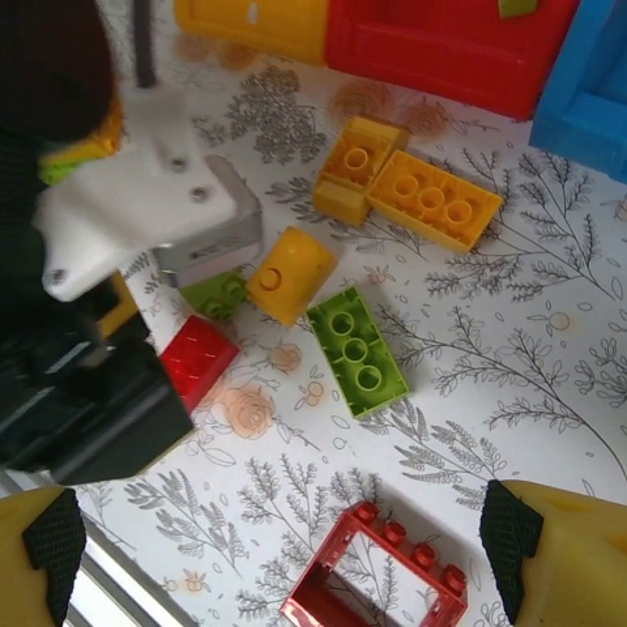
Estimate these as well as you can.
### Based on the hand-eye camera, up or down to aim at the blue bin located at (x=613, y=111)?
In the picture, up.

### How far ahead of the fingertips, along the gripper's axis, is the blue bin located at (x=613, y=111) in centimeters?
16.1 centimetres along the approach axis.

### Checking alignment with the orange lego located at (x=299, y=264): does the arm go left or right?
The orange lego located at (x=299, y=264)? right.

### How big is the sideways gap from the hand to the orange-yellow flame-printed plastic brick located at (x=412, y=192), and which way in centimeters?
Approximately 7.5 centimetres to the right.

### How far is the orange-yellow flame-printed plastic brick located at (x=412, y=192) from me, looking through this camera in centimeters?
Roughly 27.9 centimetres from the viewpoint.

### Suppose you drive the end effector forward by 30 centimetres. Would you still come up short of the lime green brick located at (x=359, y=358)?
nope

### left or right of the gripper, the blue bin located at (x=613, y=111)?
Right, no doubt.

### Quick one: in the hand's frame, is the orange-yellow flame-printed plastic brick located at (x=412, y=192) up or down from the tool line, and how far in centimeters?
That's 1.3 centimetres up, gripper frame.

